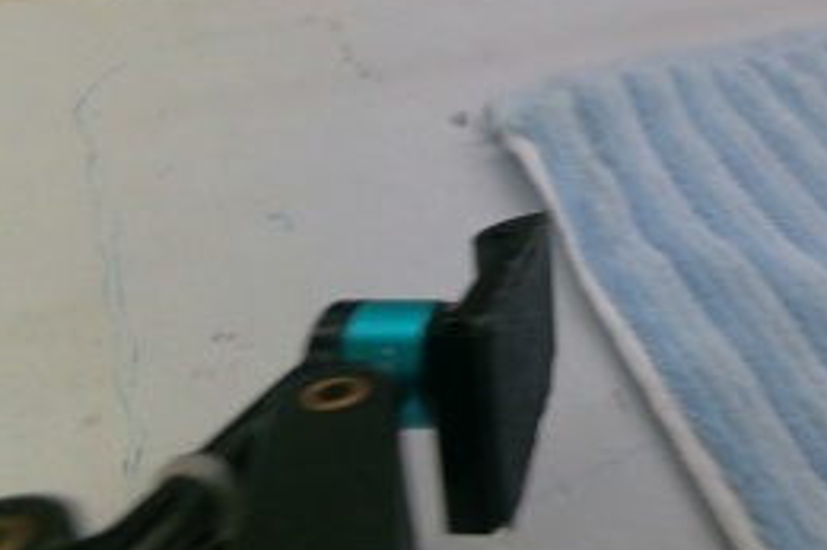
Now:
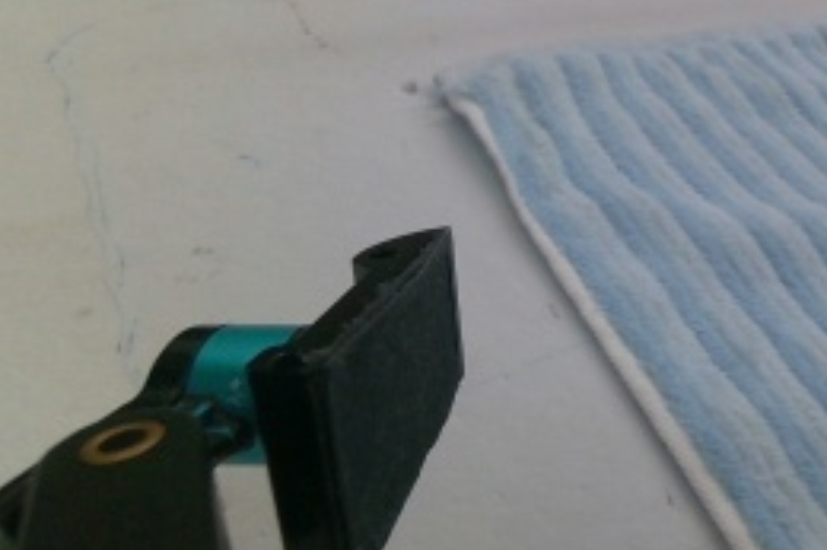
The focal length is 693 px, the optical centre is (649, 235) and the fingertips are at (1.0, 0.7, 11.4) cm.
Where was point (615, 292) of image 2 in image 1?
[692, 376]
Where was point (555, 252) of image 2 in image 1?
[620, 326]
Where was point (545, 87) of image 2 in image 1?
[609, 114]
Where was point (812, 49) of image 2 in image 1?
out of view
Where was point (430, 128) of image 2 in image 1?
[480, 170]
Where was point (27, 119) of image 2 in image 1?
[48, 182]
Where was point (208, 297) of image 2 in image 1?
[225, 395]
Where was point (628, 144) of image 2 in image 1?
[705, 180]
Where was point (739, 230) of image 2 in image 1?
out of view
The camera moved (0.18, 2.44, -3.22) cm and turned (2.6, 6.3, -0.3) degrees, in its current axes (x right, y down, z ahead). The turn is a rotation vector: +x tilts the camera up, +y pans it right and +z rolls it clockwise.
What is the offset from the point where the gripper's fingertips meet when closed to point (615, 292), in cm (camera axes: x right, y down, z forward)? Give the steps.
Same point in image 1: (692, 376)
Lens distortion: small
With the camera's turn undone = (692, 376) rotated by (-2.6, -6.3, 0.3) degrees = (615, 409)
Shift in y = 409 - 292 = 117 px
Pixels from centre = 409 - 235 = 174 px
Depth = (focal length × move down - pixels from centre × move ahead) / shift = (693 × 2.44 - 174 × (-3.22)) / 117 = (1690.92 - (-560.28)) / 117 = 2251.2 / 117 = 19.2 cm
Right of the camera = (x - centre x) × depth / focal length = (615 - 649) × 19.2 / 693 = -0.9 cm
Down from the camera = (y - centre y) × depth / focal length = (292 - 235) × 19.2 / 693 = 1.6 cm
Offset = (right, down, depth) - fingertips = (-0.9, 1.6, 19.2) - (1.0, 0.7, 11.4) = (-1.9, 0.9, 7.8) cm
Would closing now pinch that exact spot? no
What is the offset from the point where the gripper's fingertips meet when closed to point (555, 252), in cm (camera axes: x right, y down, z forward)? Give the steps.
Same point in image 1: (620, 326)
Lens distortion: small
With the camera's turn undone = (620, 326) rotated by (-2.6, -6.3, 0.3) degrees = (542, 359)
Shift in y = 359 - 252 = 107 px
Pixels from centre = 359 - 235 = 124 px
Depth = (focal length × move down - pixels from centre × move ahead) / shift = (693 × 2.44 - 124 × (-3.22)) / 107 = (1690.92 - (-399.28)) / 107 = 2090.2 / 107 = 19.5 cm
Right of the camera = (x - centre x) × depth / focal length = (555 - 649) × 19.5 / 693 = -2.6 cm
Down from the camera = (y - centre y) × depth / focal length = (252 - 235) × 19.5 / 693 = 0.5 cm
Offset = (right, down, depth) - fingertips = (-2.6, 0.5, 19.5) - (1.0, 0.7, 11.4) = (-3.6, -0.2, 8.1) cm
Would closing now pinch that exact spot? no
